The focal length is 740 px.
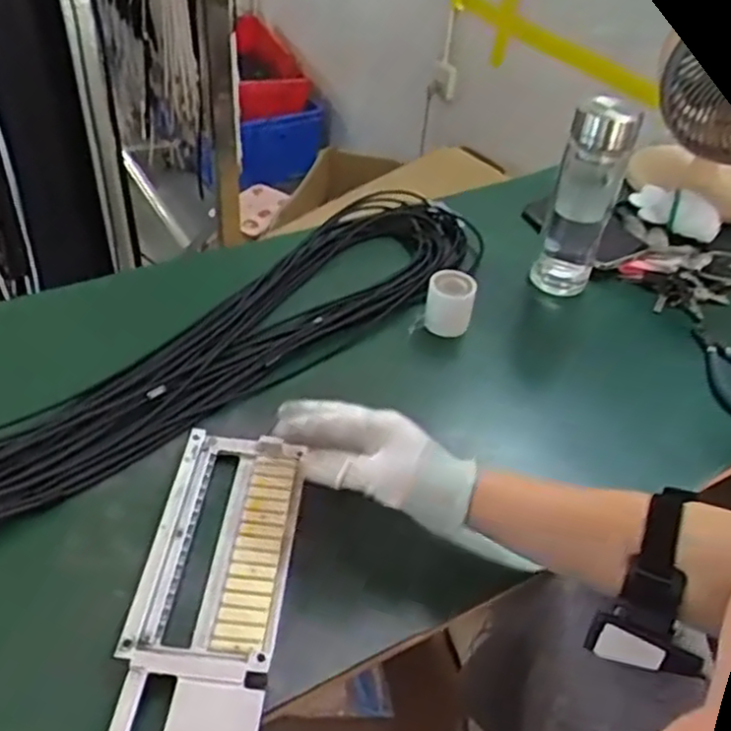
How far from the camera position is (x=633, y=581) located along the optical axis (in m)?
0.48

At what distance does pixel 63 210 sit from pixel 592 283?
759mm

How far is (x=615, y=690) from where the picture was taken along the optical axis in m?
0.50

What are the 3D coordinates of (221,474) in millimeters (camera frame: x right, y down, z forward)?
(-120, 91, 618)

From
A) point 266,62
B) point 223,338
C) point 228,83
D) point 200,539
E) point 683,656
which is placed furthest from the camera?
point 266,62

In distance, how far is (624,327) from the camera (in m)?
0.82

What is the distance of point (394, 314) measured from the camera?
2.578ft

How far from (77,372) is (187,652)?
0.36 m

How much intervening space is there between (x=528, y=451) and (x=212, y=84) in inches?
32.96

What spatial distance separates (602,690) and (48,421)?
0.47m

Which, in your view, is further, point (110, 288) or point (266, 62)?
point (266, 62)

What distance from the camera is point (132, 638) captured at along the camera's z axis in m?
0.49

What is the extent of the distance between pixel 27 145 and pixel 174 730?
87.6cm

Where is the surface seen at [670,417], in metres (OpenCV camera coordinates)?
(0.306, 0.052, 0.744)

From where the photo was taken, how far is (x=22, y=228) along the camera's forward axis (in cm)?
118.8

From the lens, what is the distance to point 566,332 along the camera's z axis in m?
0.81

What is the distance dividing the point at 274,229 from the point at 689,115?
99.9 cm

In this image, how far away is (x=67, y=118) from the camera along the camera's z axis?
0.98 meters

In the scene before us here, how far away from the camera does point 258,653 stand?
1.607 ft

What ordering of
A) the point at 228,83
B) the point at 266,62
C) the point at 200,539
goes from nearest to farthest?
1. the point at 200,539
2. the point at 228,83
3. the point at 266,62

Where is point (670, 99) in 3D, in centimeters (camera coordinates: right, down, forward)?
(36.5, -31.7, 88.7)

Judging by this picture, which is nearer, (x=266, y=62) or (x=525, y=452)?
(x=525, y=452)

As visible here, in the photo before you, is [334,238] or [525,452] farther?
[334,238]
